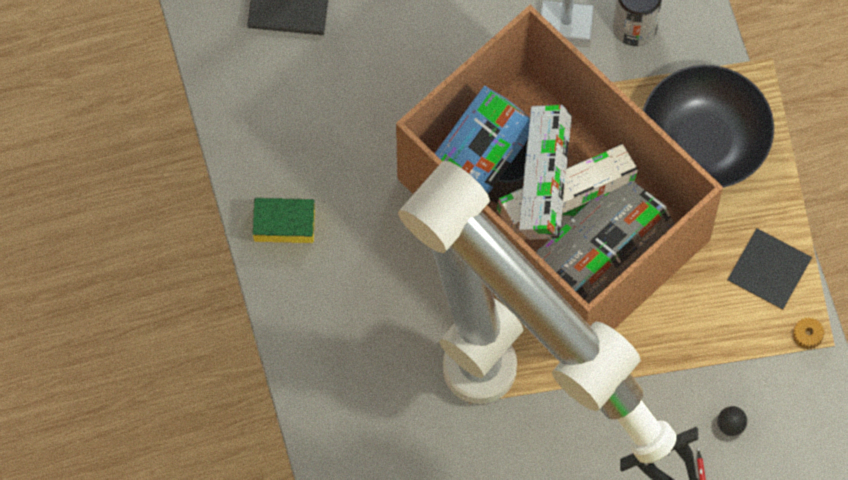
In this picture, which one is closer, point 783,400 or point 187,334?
point 783,400

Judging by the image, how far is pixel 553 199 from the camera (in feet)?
14.934

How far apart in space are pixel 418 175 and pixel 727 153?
464mm

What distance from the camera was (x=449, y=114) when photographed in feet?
15.392

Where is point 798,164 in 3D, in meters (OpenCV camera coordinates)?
(0.627, -0.126, 5.503)

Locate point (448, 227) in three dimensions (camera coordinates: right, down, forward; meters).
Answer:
(0.031, -0.016, 4.123)

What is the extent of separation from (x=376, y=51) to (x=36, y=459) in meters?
0.983

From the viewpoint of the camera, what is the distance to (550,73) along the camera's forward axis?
4.737 m

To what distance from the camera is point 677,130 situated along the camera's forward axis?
4.782 m

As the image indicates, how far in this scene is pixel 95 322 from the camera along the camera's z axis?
17.754 feet

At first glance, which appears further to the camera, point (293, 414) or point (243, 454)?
point (243, 454)

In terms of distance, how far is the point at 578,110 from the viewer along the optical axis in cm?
475.6

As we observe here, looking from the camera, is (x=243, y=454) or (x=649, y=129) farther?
(x=243, y=454)

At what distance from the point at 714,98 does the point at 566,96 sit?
0.220 m

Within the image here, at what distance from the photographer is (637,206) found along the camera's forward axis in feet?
15.183

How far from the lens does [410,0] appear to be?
15.940 ft

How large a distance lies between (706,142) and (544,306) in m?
0.664
